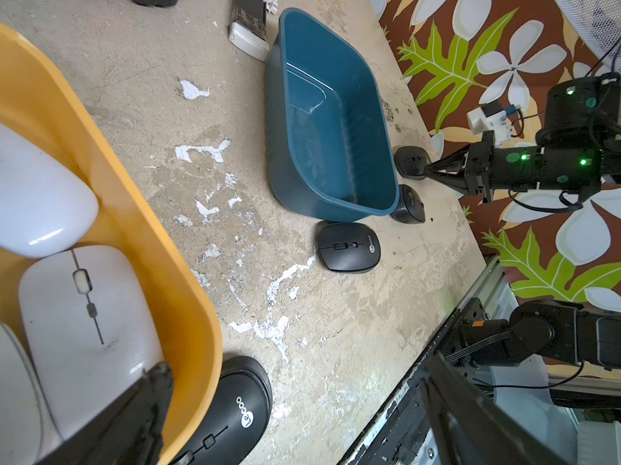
Measured from the gripper's fingertips, the farther of the black mice at (349, 250) and the dark teal plastic tub at (331, 168) is the dark teal plastic tub.
Of the yellow bin at (25, 80) and the white mice at (93, 340), the object located farther from the end-effector's fingertips is the yellow bin.
